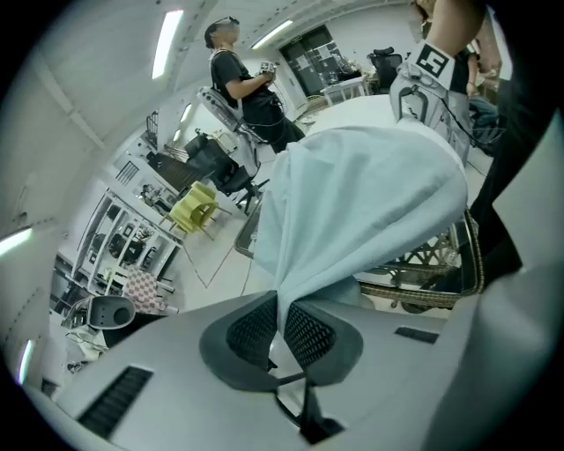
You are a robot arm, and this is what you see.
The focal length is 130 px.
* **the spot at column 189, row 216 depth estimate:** 146.4 centimeters
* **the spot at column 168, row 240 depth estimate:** 231.2 centimeters
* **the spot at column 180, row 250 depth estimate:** 243.6 centimeters
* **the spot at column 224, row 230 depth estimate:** 190.1 centimeters
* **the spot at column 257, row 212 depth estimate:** 49.0 centimeters
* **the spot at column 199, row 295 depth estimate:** 138.4 centimeters
